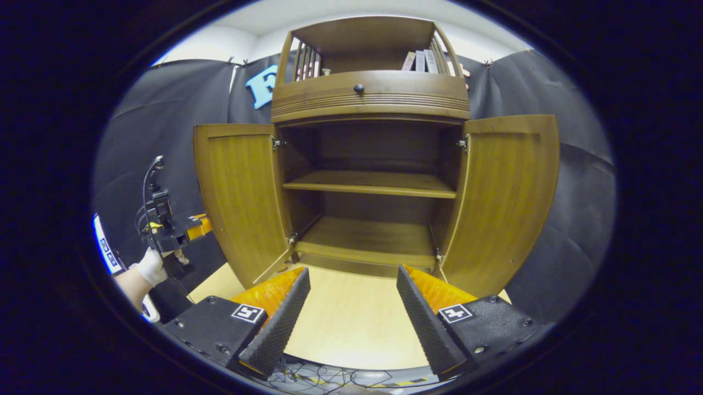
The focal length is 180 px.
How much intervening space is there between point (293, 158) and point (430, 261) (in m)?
0.639

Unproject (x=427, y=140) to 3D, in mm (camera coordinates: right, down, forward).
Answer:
(332, -309, 679)

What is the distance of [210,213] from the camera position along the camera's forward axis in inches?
11.48

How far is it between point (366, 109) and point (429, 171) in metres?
0.480

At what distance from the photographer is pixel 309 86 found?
1.230 feet

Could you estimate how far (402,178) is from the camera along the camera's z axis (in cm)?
58.6

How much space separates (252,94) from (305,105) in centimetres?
72.8

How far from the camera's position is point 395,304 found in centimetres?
46.1

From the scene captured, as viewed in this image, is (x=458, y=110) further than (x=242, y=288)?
No

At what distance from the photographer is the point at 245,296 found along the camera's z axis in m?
0.084

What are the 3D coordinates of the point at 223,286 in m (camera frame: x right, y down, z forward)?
(-0.535, 0.396, 0.492)

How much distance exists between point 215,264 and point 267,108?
106.4 centimetres

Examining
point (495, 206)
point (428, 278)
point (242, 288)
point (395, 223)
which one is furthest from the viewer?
point (395, 223)

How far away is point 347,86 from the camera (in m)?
0.361

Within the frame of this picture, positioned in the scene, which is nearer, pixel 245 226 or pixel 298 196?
pixel 245 226

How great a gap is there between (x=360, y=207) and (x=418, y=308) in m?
0.790

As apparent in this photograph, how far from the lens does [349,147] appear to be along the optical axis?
75.9 centimetres

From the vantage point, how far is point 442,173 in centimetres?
59.9

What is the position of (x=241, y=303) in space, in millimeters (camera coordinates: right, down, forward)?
(-70, 72, 75)

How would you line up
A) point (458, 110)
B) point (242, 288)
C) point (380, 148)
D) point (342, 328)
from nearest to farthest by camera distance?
point (458, 110) → point (342, 328) → point (242, 288) → point (380, 148)

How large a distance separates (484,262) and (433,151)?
59.3 centimetres

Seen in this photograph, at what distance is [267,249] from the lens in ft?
1.630
